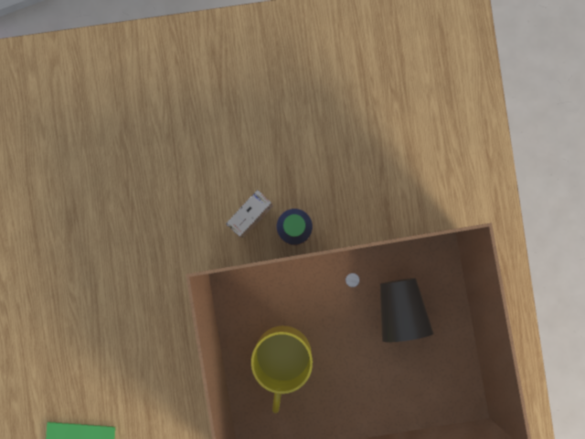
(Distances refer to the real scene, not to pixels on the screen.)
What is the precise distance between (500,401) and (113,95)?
74.9 centimetres

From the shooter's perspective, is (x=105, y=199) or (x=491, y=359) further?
(x=105, y=199)

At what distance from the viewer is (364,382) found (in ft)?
4.009

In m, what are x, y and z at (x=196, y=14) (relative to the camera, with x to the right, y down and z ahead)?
(-0.153, -0.329, 1.253)

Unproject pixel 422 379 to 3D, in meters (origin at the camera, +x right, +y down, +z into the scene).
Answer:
(0.202, 0.247, 1.222)

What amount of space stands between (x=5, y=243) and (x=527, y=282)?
82.6 cm

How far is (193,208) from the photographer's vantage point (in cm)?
123.9

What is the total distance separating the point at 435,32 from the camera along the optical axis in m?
1.248

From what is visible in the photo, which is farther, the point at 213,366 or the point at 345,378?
the point at 345,378

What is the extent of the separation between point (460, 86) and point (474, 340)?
1.306ft

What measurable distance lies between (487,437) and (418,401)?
13.9cm

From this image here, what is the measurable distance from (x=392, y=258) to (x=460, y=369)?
0.199m

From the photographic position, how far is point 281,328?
1177mm

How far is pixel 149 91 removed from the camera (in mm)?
1248

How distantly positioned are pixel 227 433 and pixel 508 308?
0.473 metres

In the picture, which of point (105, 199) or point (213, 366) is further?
point (105, 199)

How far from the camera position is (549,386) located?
1.986 m

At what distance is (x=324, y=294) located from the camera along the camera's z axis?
4.031ft

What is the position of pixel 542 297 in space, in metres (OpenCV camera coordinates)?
(0.629, 0.197, 1.996)

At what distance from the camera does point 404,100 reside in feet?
4.081

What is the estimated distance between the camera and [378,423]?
3.999 ft
